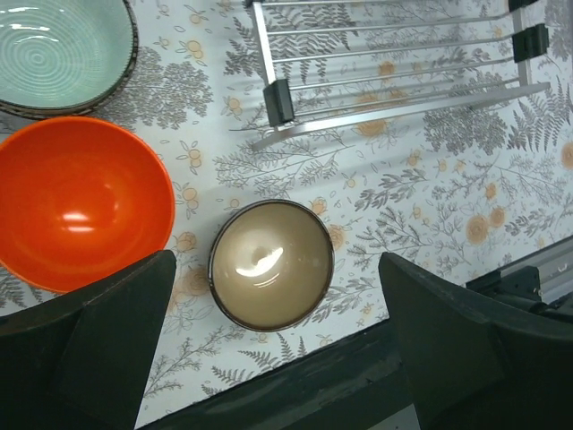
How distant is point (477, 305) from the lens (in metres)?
0.09

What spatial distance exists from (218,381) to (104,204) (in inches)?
7.92

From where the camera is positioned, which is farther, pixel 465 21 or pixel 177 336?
pixel 465 21

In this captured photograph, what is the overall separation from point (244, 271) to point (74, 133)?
0.19 meters

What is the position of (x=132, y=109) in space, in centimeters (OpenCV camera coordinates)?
(-12.5, -9.3, 29.8)

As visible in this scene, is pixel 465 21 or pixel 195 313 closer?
pixel 195 313

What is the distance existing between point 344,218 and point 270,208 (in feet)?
0.38

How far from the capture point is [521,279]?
493mm

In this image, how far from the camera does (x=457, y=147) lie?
43.8cm

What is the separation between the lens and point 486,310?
0.278ft

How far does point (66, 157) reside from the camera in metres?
0.24

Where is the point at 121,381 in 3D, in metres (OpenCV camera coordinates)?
(-0.046, 0.048, 0.102)

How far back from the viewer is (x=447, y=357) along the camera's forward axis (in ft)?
0.30

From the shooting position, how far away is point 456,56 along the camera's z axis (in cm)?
42.6

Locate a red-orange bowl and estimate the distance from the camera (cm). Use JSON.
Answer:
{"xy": [76, 210], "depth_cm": 26.4}

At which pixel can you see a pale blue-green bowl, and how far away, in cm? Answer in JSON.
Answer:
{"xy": [58, 54], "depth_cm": 25.2}

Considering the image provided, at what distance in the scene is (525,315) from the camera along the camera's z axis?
3.29 inches

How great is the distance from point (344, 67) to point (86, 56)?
9.57 inches

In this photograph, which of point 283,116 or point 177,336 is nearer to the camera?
point 283,116
